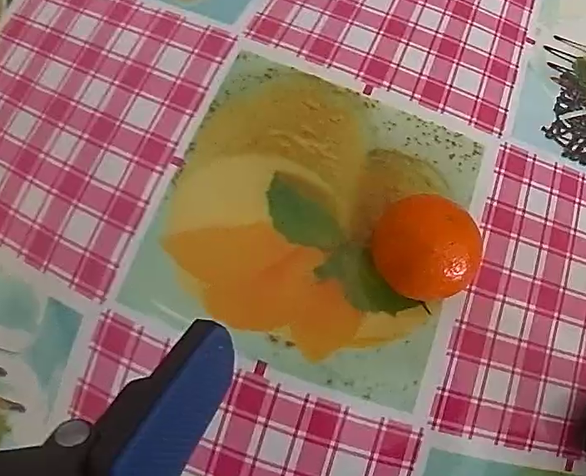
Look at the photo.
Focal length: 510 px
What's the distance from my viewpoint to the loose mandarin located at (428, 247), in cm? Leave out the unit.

15.6

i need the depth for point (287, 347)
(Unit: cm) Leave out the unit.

17.6

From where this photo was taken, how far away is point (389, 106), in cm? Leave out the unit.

20.1

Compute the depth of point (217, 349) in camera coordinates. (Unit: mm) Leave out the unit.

110

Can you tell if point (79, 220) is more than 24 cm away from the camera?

No.

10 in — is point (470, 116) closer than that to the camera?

Yes.

